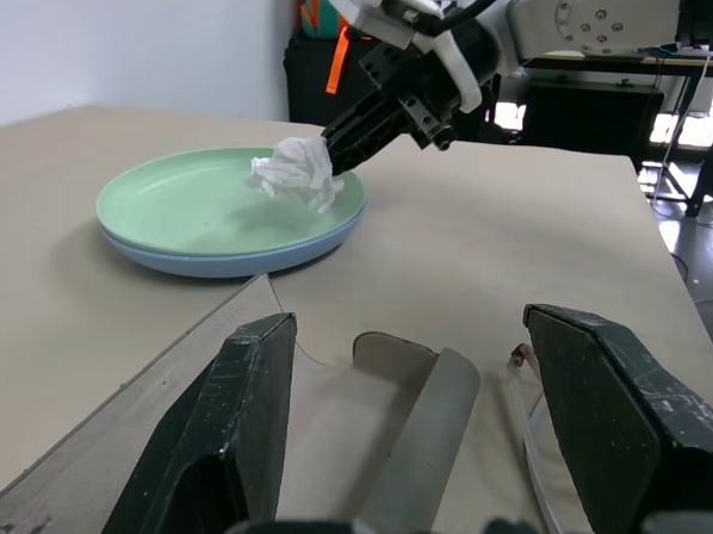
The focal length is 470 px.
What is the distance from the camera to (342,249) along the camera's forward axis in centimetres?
32.9

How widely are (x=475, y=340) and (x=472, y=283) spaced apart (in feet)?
0.189

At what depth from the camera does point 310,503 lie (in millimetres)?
165

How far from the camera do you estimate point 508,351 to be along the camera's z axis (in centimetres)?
24.3

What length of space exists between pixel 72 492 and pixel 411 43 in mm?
269

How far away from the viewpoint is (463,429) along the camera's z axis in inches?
6.64

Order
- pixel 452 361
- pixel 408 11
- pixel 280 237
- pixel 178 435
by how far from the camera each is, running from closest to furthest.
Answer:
pixel 178 435 < pixel 452 361 < pixel 408 11 < pixel 280 237

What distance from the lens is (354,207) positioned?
34.3cm

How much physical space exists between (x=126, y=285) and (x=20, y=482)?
0.194m

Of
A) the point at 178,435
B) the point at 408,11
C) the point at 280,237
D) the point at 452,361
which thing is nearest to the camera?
the point at 178,435

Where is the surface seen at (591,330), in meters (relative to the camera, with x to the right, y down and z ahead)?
(0.040, 0.011, 0.078)

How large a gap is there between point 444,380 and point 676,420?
11.7 cm

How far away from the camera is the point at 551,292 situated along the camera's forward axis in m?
0.295

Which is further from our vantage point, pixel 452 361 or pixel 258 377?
pixel 452 361

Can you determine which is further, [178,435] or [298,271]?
[298,271]

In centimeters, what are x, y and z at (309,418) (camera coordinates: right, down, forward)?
(-2.0, 6.4, 19.7)

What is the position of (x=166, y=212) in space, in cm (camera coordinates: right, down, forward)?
(-15.0, -4.3, 37.4)

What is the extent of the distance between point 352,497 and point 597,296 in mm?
209

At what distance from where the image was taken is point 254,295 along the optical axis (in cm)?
20.6

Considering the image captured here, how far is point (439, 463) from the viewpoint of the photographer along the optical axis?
0.153 metres

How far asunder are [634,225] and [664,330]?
147 millimetres

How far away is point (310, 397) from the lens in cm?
20.8

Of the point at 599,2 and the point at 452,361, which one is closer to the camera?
the point at 452,361
